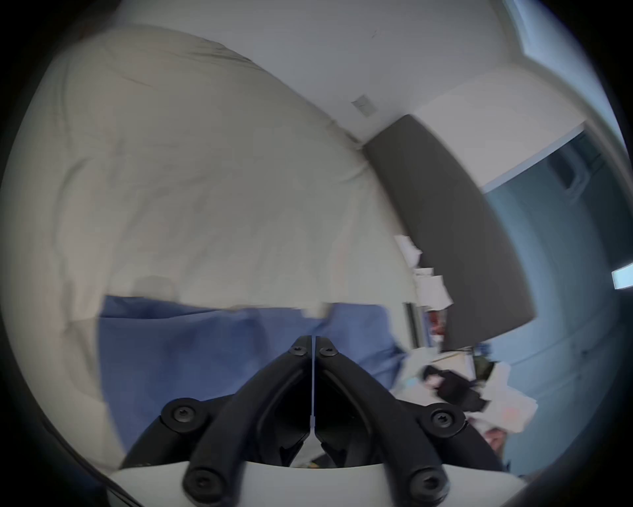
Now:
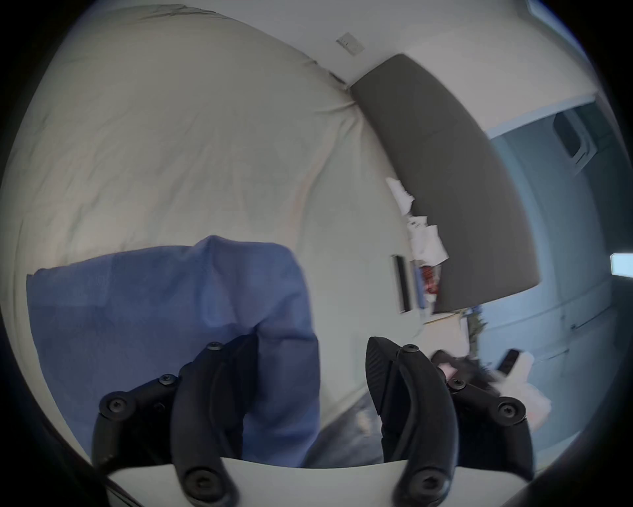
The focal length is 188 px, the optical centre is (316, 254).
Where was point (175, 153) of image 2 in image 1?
[261, 228]
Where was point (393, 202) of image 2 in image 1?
[401, 256]
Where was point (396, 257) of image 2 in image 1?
[406, 304]
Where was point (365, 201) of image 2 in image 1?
[382, 260]
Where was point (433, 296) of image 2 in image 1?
[440, 337]
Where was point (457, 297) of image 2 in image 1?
[462, 336]
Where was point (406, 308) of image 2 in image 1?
[415, 346]
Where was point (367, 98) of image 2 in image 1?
[378, 158]
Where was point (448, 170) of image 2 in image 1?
[450, 224]
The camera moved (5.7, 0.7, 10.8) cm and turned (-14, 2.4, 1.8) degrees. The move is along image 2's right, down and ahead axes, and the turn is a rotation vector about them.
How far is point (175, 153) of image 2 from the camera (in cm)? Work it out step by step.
In image 1: (261, 228)
Lens distortion: too large to triangulate
Estimated depth: about 14.9 cm
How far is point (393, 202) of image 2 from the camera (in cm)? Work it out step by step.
In image 1: (401, 256)
Lens distortion: small
Without the rotation = (401, 256) rotated by (14, -2.4, -1.8) degrees = (393, 207)
Shift in y = 207 - 202 = 5 px, too small to triangulate
Estimated depth: about 62.5 cm
